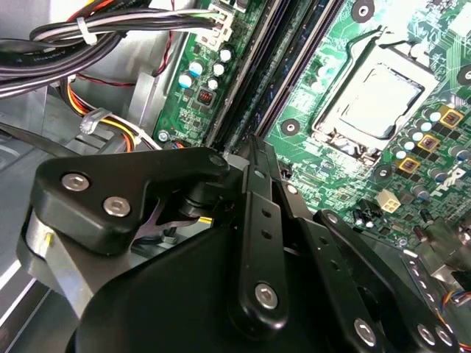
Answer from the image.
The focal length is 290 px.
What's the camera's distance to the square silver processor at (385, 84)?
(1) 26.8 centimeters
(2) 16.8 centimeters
2
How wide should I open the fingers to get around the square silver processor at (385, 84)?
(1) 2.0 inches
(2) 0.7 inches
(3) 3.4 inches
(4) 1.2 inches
1
